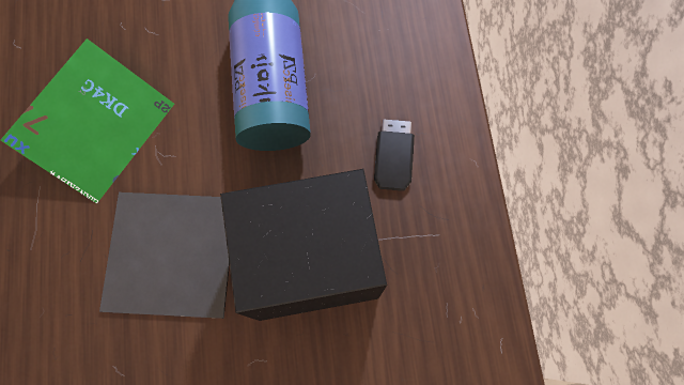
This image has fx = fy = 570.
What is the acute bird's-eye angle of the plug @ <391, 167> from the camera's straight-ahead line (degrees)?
about 7°
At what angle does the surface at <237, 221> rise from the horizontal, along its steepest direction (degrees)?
about 0°
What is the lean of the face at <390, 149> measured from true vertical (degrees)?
about 90°
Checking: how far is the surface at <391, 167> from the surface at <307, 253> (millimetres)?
about 118 millimetres
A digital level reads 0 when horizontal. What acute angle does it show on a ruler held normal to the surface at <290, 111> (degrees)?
about 56°
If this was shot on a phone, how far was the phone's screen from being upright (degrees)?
about 75°
